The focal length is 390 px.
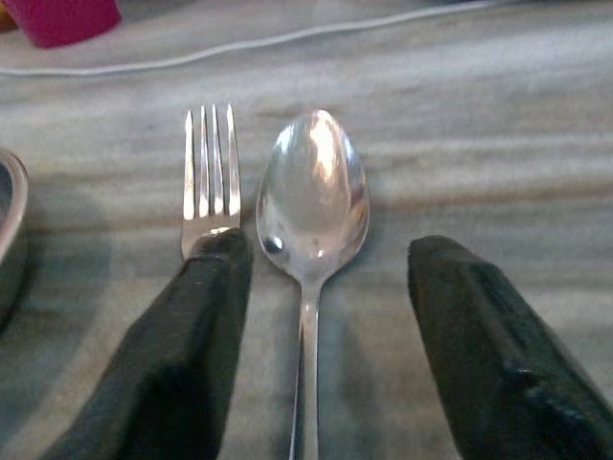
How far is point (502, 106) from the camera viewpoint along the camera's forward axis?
166mm

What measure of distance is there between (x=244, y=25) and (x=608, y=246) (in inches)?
10.20

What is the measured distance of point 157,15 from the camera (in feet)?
1.075

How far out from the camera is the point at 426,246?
0.344 ft

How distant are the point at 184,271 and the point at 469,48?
0.641 feet

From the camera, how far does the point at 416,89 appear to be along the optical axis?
7.31 inches

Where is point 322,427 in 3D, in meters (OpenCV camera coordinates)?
(0.004, 0.048, 0.090)

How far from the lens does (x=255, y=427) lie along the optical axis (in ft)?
0.302

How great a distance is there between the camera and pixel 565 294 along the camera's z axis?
10.3 cm

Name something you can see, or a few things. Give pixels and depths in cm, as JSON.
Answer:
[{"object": "fork", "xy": [209, 172], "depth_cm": 16.2}, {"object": "spoon", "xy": [314, 192], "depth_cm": 13.9}]

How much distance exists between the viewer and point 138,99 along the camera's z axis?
0.734 ft

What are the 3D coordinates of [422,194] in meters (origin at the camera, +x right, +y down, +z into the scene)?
(0.041, -0.010, 0.137)

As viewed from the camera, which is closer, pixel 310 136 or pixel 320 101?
pixel 310 136

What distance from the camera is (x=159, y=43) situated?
0.924ft

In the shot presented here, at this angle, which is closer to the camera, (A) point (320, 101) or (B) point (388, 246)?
(B) point (388, 246)

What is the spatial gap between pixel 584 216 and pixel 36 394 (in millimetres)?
169

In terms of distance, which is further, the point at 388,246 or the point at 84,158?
the point at 84,158

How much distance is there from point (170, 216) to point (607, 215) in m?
0.147
